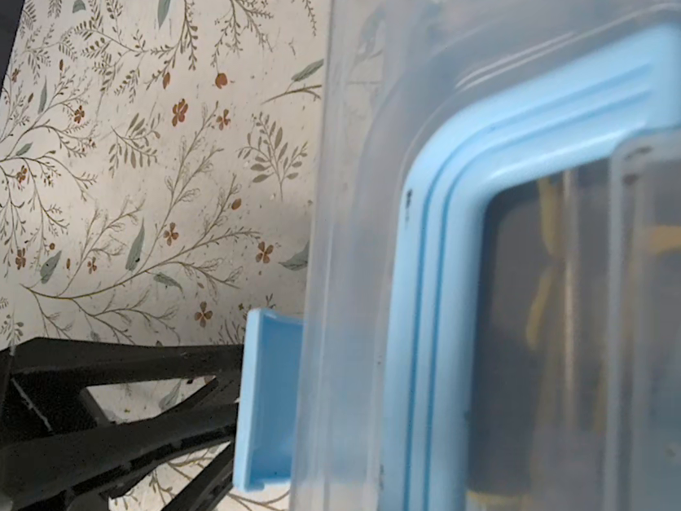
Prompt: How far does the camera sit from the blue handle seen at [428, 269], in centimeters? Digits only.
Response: 10.8

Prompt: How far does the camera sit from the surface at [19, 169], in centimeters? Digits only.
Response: 48.7

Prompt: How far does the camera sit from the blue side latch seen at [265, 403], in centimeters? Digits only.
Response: 15.5

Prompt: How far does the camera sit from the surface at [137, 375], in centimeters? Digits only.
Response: 17.9

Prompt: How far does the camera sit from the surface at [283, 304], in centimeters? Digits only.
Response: 29.3

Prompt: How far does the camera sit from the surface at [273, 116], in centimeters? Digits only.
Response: 32.6

